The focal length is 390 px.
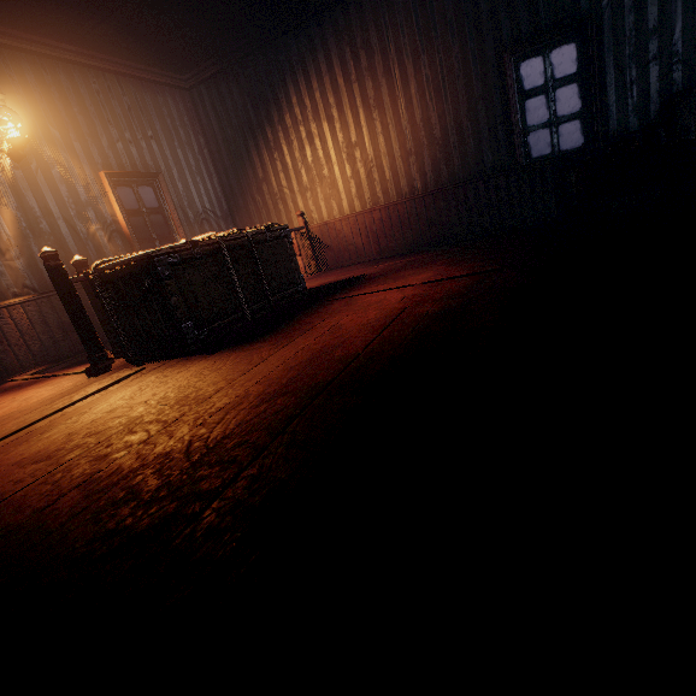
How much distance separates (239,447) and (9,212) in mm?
5310

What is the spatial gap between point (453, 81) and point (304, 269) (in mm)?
3700

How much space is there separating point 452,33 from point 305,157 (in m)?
2.86

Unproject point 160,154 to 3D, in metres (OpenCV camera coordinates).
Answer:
(-3.18, -3.30, 6.67)

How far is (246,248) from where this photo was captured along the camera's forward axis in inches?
165

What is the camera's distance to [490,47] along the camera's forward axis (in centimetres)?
516

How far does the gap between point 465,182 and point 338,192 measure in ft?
7.18

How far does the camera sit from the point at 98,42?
5.56 m

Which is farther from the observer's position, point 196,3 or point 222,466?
point 196,3

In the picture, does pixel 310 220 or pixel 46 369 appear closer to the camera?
pixel 46 369

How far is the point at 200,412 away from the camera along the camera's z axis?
76.5 inches

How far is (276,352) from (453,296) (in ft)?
4.38

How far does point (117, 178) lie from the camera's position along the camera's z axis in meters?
5.93

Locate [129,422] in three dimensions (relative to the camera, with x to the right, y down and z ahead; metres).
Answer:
(-1.16, 0.40, 2.09)

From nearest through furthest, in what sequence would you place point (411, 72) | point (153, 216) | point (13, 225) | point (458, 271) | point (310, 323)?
point (310, 323)
point (458, 271)
point (13, 225)
point (411, 72)
point (153, 216)

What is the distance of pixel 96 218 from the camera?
5.65 m

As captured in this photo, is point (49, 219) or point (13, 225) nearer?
point (13, 225)

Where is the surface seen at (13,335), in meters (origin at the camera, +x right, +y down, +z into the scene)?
(-3.92, -0.15, 4.66)

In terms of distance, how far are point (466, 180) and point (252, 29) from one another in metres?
4.20

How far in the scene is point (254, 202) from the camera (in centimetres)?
763

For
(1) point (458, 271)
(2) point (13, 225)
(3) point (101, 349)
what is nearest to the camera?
(1) point (458, 271)

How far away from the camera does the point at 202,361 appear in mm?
2954

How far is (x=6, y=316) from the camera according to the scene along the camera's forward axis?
461 cm
